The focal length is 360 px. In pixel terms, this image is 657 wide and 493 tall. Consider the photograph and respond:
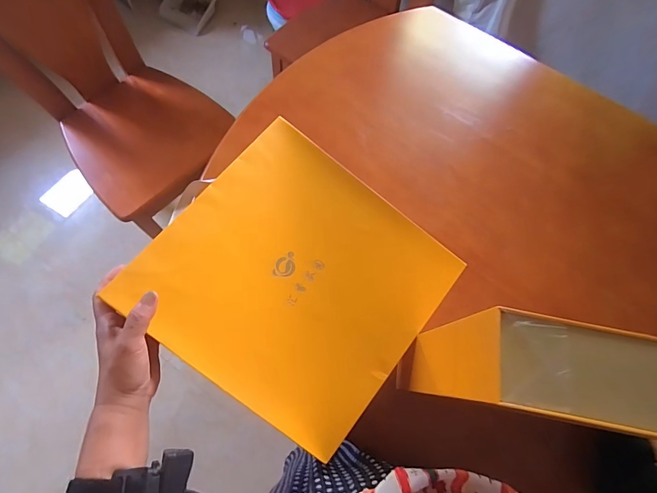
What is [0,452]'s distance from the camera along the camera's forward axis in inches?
45.14

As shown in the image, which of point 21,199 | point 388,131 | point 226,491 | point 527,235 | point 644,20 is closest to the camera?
point 527,235

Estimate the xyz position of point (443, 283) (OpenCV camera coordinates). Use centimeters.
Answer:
(14.8, 4.9, 46.5)

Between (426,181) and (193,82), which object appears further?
(193,82)

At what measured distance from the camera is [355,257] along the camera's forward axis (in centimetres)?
45.7

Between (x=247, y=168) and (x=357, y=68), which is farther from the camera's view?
(x=357, y=68)

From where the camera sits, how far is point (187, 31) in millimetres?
1555

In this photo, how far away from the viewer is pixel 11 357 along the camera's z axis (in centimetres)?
121.2

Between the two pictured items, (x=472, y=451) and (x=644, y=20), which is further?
(x=644, y=20)

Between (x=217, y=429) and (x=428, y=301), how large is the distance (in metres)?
0.992

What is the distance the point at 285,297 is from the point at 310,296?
3.2 centimetres

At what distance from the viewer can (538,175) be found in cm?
59.9

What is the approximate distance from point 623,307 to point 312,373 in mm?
467

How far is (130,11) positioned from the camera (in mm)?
1432

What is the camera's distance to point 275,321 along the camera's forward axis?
1.436 feet

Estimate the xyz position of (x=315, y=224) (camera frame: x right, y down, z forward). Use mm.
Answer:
(-18, -29, 460)

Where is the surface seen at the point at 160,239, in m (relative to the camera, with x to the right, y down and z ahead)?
(-0.184, -0.007, 0.387)

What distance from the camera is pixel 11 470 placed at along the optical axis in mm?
1149

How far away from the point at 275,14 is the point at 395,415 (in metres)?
1.426

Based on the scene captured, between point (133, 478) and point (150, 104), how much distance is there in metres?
1.061

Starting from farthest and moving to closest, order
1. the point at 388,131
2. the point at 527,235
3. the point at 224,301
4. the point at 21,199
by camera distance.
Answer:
the point at 21,199 → the point at 388,131 → the point at 527,235 → the point at 224,301

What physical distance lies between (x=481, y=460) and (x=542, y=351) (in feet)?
1.370

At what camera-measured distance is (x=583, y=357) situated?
26.6 cm
